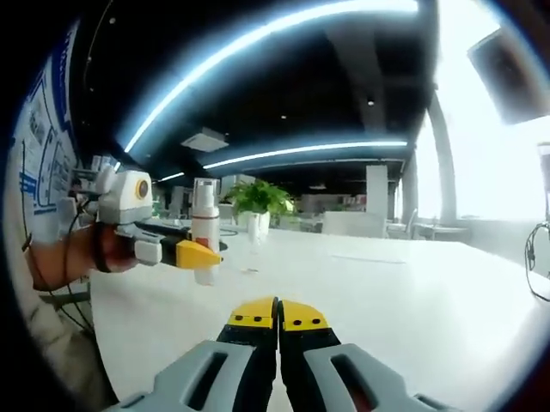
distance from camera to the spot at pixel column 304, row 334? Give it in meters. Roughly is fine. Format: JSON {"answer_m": 0.07}
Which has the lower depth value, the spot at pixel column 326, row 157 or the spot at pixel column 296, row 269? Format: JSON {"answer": "spot at pixel column 296, row 269"}
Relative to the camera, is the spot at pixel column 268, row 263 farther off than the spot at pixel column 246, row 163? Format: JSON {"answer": false}
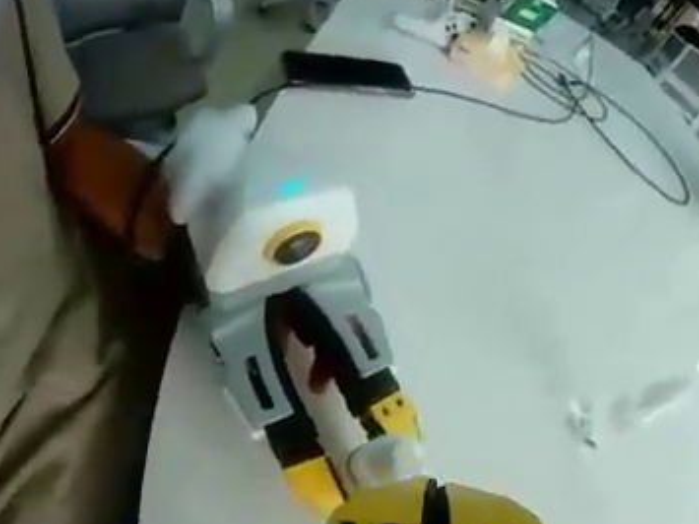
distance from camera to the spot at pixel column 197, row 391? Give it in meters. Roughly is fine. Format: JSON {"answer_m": 0.23}
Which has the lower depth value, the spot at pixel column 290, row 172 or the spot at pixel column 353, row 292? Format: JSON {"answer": "spot at pixel column 290, row 172"}
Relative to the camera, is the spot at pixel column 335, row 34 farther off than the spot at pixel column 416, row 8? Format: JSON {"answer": false}
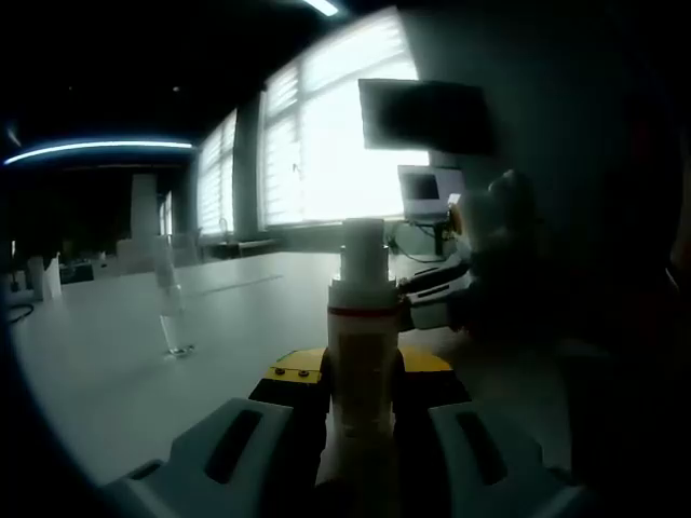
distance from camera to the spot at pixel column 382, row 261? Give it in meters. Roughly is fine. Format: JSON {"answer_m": 0.09}
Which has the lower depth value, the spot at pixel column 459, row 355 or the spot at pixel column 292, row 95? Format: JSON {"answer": "spot at pixel column 459, row 355"}
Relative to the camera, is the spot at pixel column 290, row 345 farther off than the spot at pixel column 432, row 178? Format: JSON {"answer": false}
